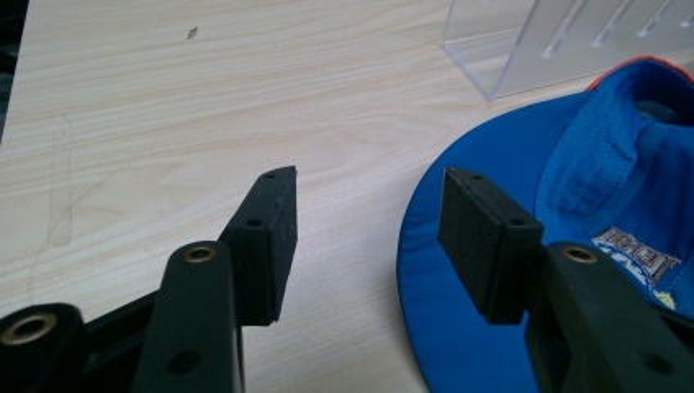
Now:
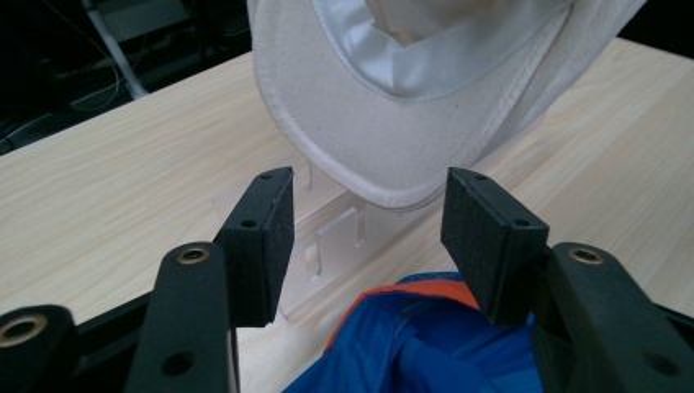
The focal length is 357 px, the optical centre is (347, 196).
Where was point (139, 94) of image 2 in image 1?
out of view
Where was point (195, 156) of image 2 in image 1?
out of view
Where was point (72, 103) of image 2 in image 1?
out of view
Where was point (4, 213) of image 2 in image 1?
out of view
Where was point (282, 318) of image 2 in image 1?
[482, 100]
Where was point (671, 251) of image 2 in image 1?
out of view
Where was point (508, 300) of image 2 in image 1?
on the gripper
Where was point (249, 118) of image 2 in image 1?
out of view
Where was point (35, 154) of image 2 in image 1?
out of view
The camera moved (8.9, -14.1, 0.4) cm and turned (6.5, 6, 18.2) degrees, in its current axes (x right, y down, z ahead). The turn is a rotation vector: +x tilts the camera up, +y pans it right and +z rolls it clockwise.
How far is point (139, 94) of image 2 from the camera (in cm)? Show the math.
Same point in image 1: out of view, so can't triangulate
Estimated depth ~ 152.1 cm
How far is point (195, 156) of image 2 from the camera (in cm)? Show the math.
Same point in image 1: out of view, so can't triangulate
Estimated depth ~ 35.6 cm
